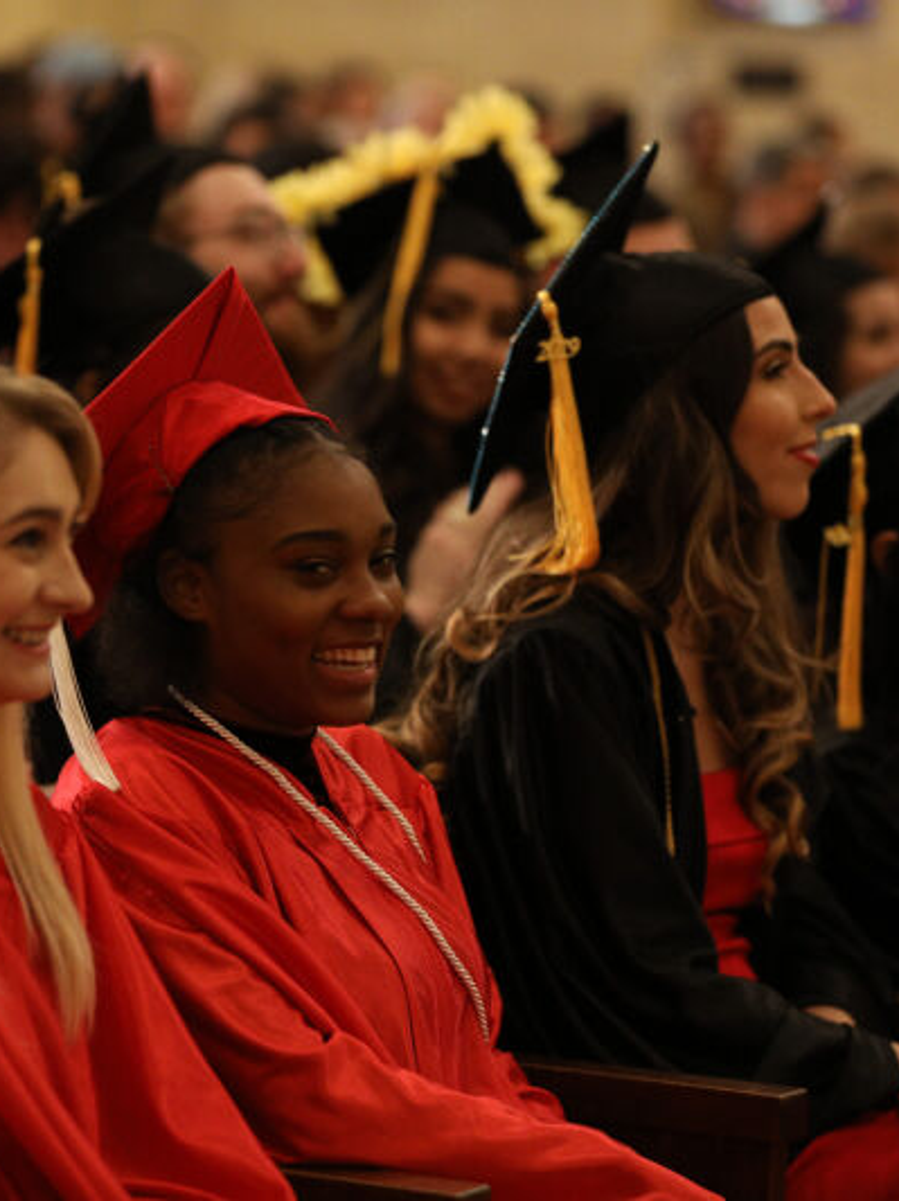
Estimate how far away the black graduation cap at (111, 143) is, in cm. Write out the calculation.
Edges: (145, 71), (85, 198)
True size ≈ 34.2 cm
Size in pixels = √((145 - 85)² + (198 - 71)²) = 140 px
Focal length ≈ 4520 px
Depth = focal length · true size / size in pixels = 4520 · 34.2 / 140 = 1104.2 cm
